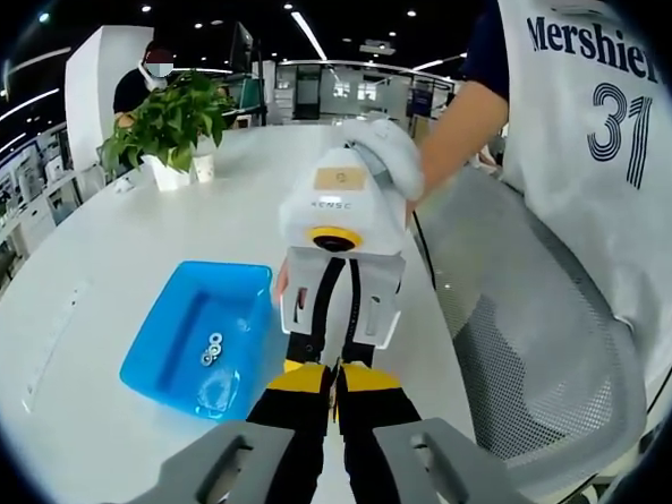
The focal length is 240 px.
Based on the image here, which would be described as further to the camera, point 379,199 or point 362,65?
point 362,65

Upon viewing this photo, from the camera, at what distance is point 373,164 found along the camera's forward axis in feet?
0.394

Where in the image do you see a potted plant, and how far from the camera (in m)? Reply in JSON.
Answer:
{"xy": [170, 125], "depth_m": 0.384}

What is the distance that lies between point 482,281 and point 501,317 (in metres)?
0.061

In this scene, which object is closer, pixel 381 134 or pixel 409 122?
pixel 381 134

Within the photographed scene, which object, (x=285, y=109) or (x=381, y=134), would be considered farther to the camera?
(x=285, y=109)

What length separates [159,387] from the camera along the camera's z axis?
16.3cm

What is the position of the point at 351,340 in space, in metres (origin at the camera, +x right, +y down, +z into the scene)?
(0.011, 0.060, 0.155)

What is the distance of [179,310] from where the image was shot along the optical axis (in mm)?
232

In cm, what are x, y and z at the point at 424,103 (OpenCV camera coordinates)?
(207.5, -348.2, 456.5)

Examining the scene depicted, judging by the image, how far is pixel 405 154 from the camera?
0.112 m

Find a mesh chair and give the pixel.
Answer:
(532, 347)

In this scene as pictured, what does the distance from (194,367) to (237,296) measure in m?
0.104

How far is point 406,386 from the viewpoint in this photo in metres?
0.200

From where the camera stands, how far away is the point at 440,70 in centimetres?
402.8

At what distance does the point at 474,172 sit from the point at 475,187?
26 millimetres

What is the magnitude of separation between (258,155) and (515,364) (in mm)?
937

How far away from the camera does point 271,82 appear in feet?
15.279

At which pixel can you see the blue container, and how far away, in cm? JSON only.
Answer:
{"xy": [159, 359], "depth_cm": 18.0}

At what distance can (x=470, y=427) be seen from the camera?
0.515 ft
